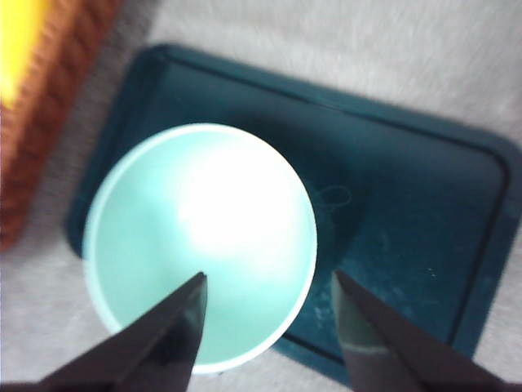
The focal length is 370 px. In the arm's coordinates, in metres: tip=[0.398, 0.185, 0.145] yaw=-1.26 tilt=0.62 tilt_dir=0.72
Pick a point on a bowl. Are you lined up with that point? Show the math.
Bowl: pixel (200, 246)
Going straight down, the gripper lands at: (299, 279)
Gap right in the image: about -0.074 m
Gap up in the image: about 0.018 m
Image right, in the arm's axes = (cos(yaw), sin(yaw)) = (cos(-1.26), sin(-1.26)) = (0.306, -0.952)
Image up, in the arm's axes = (-sin(yaw), cos(yaw)) = (0.952, 0.306)
Move = gap right * image right + gap up * image up = -0.074 * (0.306, -0.952) + 0.018 * (0.952, 0.306) = (-0.006, 0.076) m
New position = tip + move = (0.398, 0.185) + (-0.006, 0.076) = (0.392, 0.261) m
Distance to move = sqrt((-0.006)^2 + 0.076^2) = 0.076 m
Lined up (within 0.02 m)? 0.076 >= 0.02, so no
